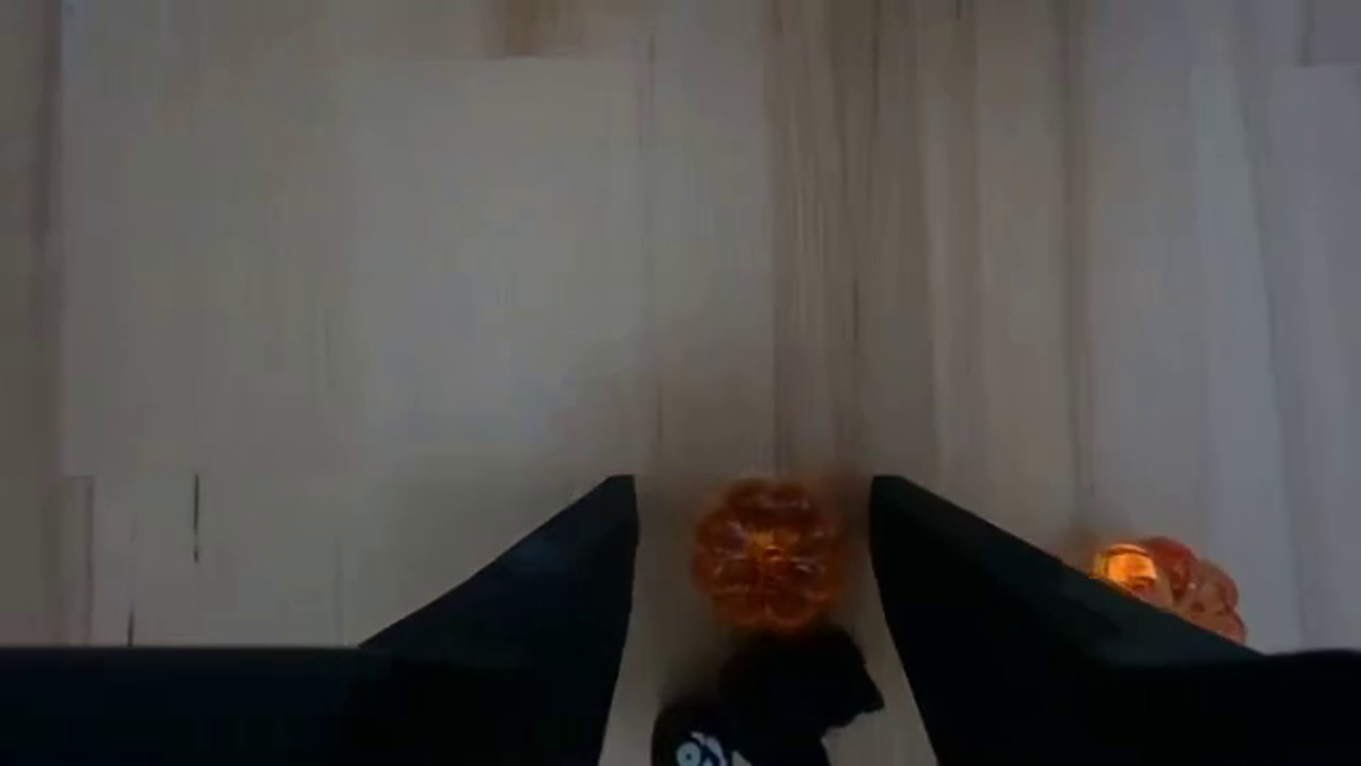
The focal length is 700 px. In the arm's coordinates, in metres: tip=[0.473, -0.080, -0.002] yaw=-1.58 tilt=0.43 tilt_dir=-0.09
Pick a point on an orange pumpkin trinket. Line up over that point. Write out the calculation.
Orange pumpkin trinket: pixel (768, 556)
Going straight down, the gripper lands at: (754, 502)
Error right in the picture ≈ 0.001 m
Error up in the picture ≈ -0.006 m
Picture right, in the arm's axes = (cos(yaw), sin(yaw)) = (cos(-1.58), sin(-1.58)) = (-0.009, -1.000)
Picture up, in the arm's axes = (-sin(yaw), cos(yaw)) = (1.000, -0.009)
Move = error right × picture right + error up × picture up = 0.001 × (-0.009, -1.000) + (-0.006) × (1.000, -0.009) = (-0.006, -0.001) m
Goal = tip + move = (0.473, -0.080) + (-0.006, -0.001) = (0.467, -0.081) m
Length of the move = √((-0.006)² + (-0.001)²) = 0.006 m
Lined up to begin with (within 0.02 m)? 0.006 < 0.02, so yes
